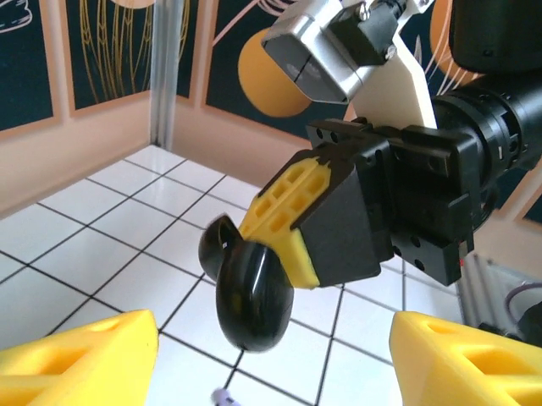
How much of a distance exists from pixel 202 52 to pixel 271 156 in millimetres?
266

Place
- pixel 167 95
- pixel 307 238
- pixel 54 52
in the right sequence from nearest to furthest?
pixel 307 238, pixel 54 52, pixel 167 95

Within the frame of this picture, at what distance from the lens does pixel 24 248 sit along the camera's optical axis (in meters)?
0.453

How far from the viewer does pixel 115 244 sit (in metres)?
0.498

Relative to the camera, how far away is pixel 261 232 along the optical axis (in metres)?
0.159

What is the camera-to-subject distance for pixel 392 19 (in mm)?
122

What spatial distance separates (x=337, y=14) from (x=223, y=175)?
24.40 inches

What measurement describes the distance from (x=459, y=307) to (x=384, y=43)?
566 millimetres

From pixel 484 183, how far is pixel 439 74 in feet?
1.641

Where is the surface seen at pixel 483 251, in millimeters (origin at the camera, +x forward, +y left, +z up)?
(699, -450, -99)

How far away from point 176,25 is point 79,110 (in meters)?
0.272

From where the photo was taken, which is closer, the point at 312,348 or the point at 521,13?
the point at 521,13

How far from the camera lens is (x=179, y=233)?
552 mm

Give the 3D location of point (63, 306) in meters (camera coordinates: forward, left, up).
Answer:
(0.397, 0.247, -0.122)

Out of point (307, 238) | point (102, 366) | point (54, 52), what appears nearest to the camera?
point (102, 366)

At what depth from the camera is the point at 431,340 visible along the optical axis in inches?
2.82

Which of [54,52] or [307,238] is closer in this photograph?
[307,238]

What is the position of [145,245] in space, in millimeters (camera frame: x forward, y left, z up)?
(511, 190, -62)

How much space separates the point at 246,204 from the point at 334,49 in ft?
1.769

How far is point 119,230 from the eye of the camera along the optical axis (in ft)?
1.718

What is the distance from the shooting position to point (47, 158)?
1.837ft

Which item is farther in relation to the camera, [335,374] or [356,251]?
[335,374]

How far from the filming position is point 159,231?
54.5 centimetres
